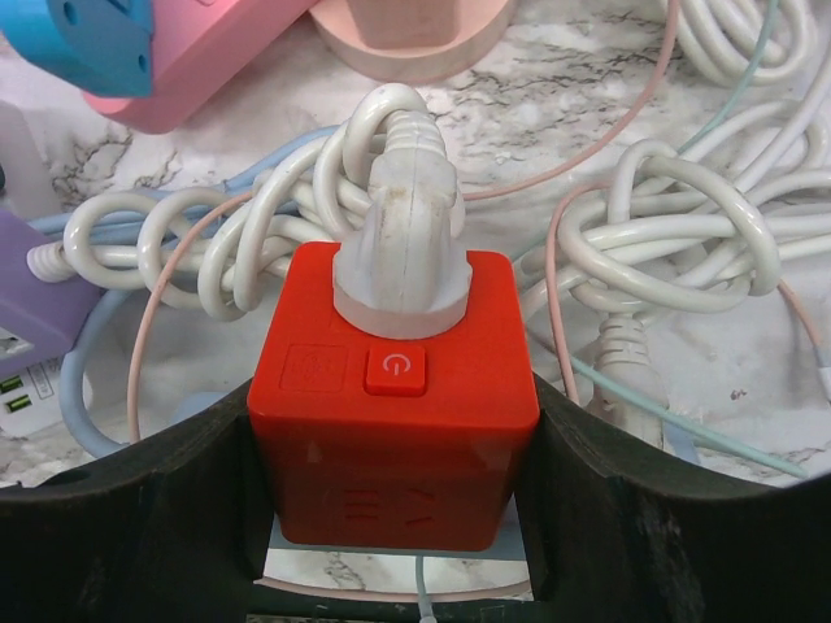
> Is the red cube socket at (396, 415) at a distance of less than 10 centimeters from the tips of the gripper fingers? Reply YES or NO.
YES.
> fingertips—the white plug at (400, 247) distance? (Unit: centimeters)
5.9 centimeters.
